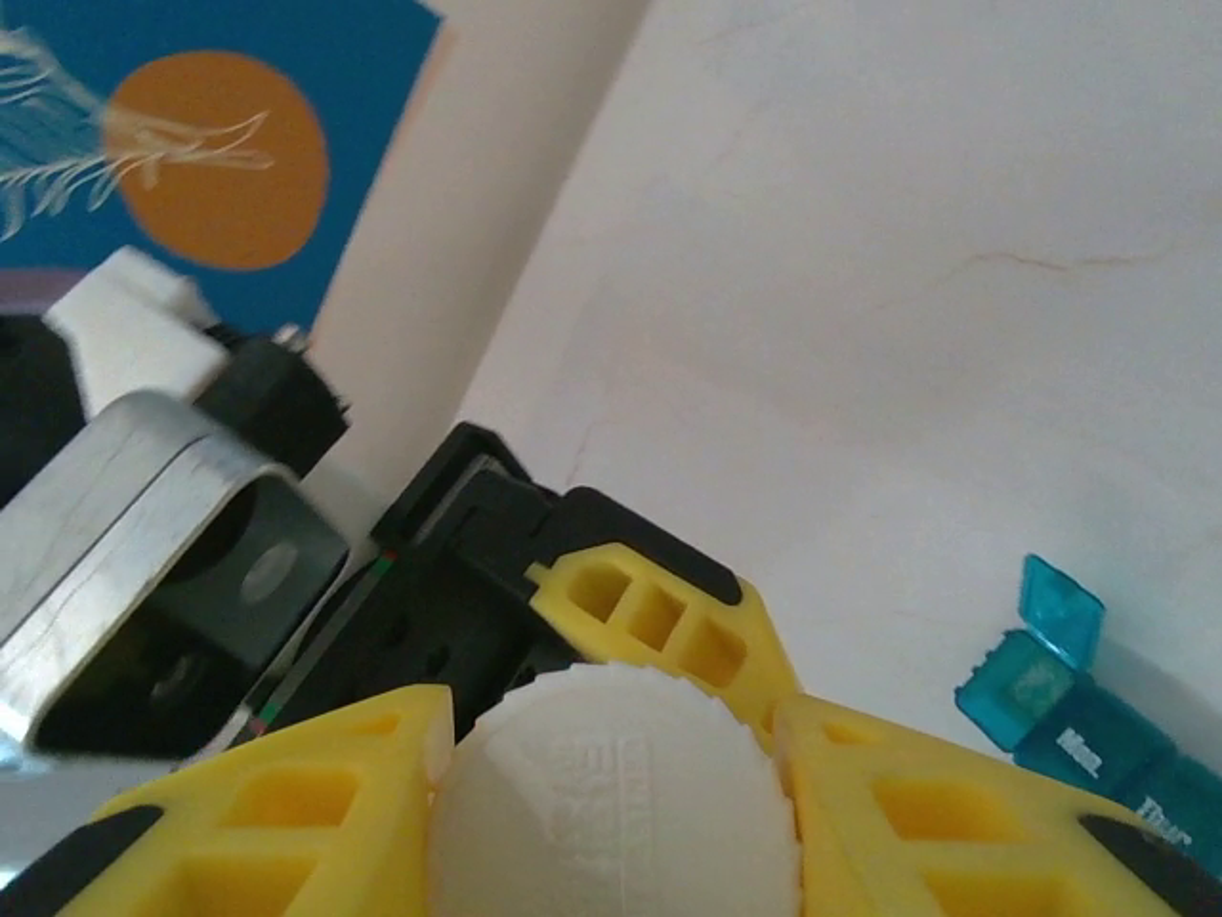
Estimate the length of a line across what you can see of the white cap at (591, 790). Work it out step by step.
Real size ≈ 3.4 cm
Edges: (438, 790), (781, 790)
Size in the image = 781 - 438 = 343 px
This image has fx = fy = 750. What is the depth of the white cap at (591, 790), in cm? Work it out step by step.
Depth = focal length · real size / size in the image = 750 · 3.4 / 343 = 7.4 cm
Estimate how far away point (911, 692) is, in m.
0.312
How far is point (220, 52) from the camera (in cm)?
54.6
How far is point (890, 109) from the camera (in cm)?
40.5
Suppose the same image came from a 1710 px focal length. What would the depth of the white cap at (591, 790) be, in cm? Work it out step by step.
Depth = focal length · real size / size in the image = 1710 · 3.4 / 343 = 17.0 cm
